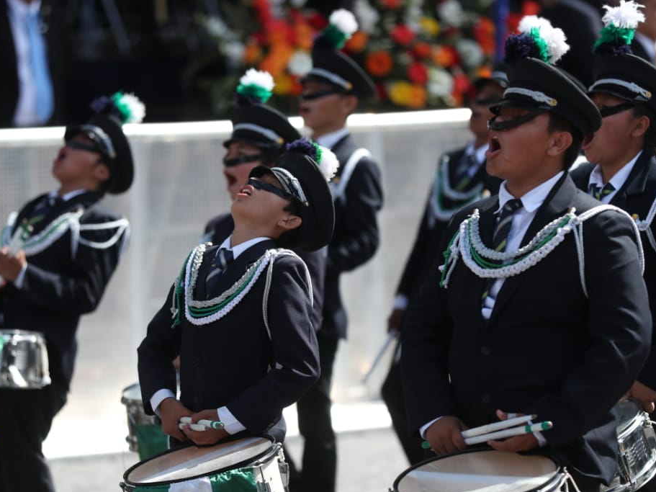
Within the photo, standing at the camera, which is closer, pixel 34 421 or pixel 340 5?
pixel 34 421

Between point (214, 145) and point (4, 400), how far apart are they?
5.39 m

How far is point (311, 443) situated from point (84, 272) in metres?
1.44

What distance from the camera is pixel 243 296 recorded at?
8927 mm

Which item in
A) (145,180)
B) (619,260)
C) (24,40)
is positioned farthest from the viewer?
(24,40)

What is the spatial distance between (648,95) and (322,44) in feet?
14.2

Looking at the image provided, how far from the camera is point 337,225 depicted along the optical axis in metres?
13.1

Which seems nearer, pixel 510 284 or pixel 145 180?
pixel 510 284

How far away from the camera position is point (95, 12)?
23.0 metres

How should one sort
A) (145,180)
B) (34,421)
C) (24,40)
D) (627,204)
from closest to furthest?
1. (627,204)
2. (34,421)
3. (145,180)
4. (24,40)

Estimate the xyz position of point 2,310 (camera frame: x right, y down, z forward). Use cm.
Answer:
(-139, 28, 1221)

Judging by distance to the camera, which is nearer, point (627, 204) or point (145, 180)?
point (627, 204)

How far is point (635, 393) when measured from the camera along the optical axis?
9.19 metres

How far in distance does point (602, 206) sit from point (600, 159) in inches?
65.4

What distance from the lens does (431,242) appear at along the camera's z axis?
44.7 ft

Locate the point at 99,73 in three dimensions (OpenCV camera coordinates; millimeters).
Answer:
(-1704, -1281, 21361)

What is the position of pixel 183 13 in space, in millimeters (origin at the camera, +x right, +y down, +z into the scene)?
(-1158, -1862, 22978)

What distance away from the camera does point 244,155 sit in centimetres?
1199

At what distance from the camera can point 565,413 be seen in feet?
25.8

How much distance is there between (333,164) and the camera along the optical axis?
960 centimetres

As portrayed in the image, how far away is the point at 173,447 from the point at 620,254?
164 cm

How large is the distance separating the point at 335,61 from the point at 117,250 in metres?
1.87

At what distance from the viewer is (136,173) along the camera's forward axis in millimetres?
16592
